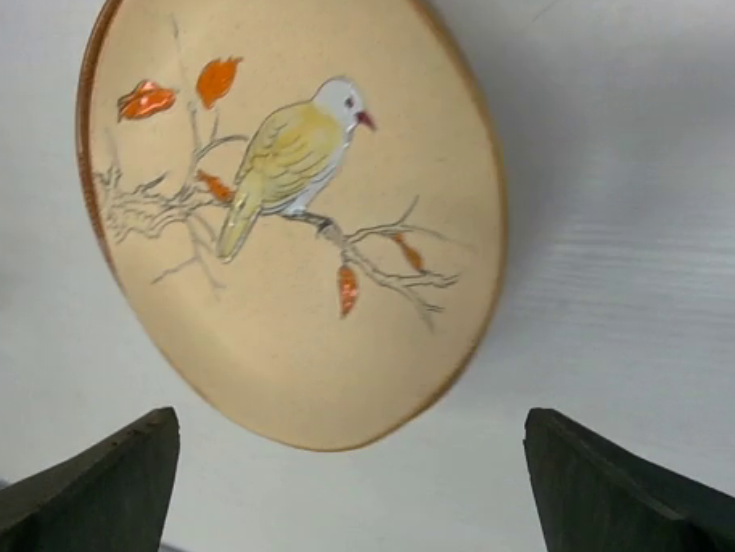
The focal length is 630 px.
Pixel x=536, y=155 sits 256 mm from the camera.
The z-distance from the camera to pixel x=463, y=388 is 302 mm.
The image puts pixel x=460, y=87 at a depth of 191 mm.
